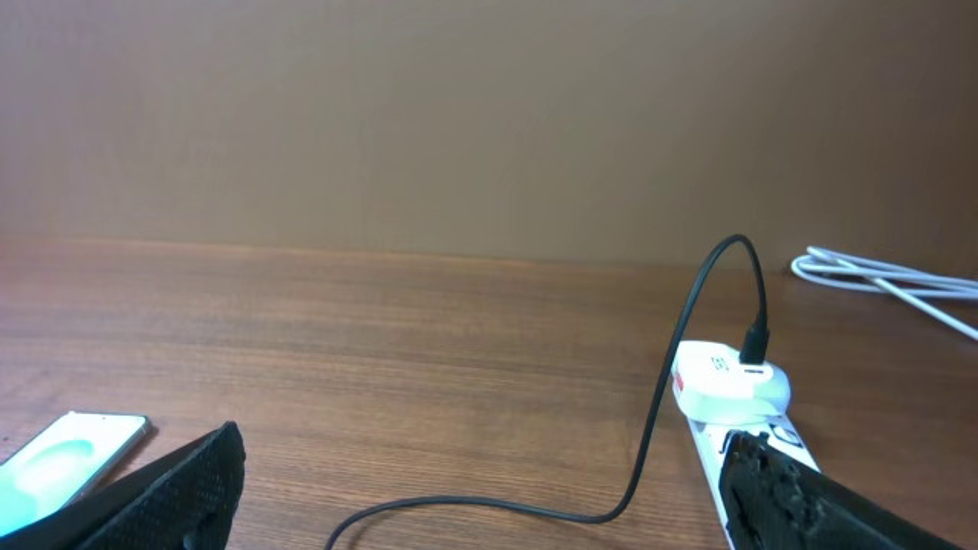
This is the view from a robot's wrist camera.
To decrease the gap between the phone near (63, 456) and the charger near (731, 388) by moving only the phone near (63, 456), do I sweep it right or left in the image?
Right
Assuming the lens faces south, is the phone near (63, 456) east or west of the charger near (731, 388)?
East
